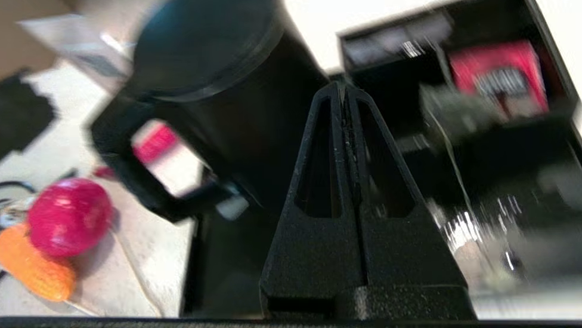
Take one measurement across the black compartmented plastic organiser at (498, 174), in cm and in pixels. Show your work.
Actual span ≈ 23.0 cm
Edge pixels: (429, 6), (541, 279)
Apparent span = √((541 - 429)² + (279 - 6)²) = 295 px
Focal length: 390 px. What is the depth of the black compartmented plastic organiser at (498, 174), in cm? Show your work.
Depth = focal length × actual span / apparent span = 390 × 23.0 / 295 = 30.4 cm
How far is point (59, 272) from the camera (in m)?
0.396
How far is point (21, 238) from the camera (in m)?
0.424
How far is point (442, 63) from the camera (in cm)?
32.5
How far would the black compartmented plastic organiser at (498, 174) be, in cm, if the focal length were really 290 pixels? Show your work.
Depth = focal length × actual span / apparent span = 290 × 23.0 / 295 = 22.6 cm
